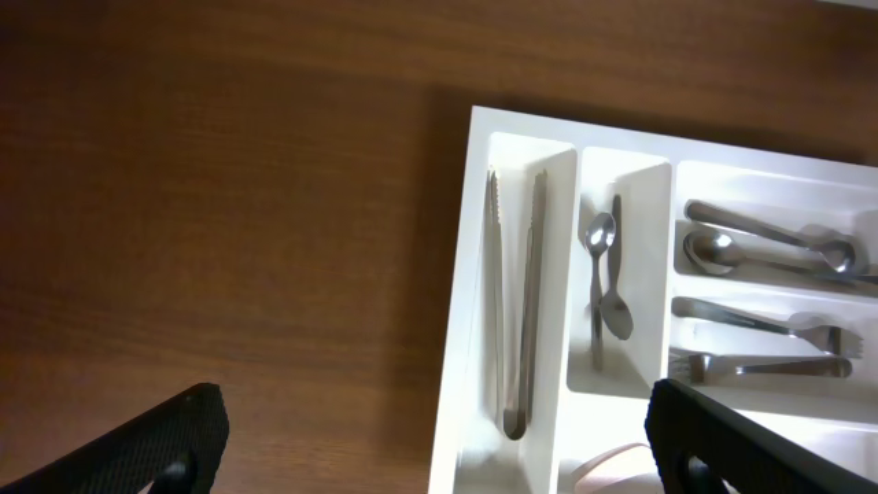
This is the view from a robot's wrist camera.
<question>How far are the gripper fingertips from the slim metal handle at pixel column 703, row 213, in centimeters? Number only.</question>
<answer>41.2</answer>
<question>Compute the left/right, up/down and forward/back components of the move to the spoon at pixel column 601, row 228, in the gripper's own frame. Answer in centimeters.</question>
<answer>14.5 to the right / 8.8 down / 29.7 forward</answer>
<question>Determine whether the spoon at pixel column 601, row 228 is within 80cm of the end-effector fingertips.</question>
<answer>Yes</answer>
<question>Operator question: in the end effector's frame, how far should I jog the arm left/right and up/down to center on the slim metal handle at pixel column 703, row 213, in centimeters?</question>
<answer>24.7 to the right / 8.2 down</answer>
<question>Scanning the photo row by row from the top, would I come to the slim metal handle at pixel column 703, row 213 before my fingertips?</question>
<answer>Yes</answer>
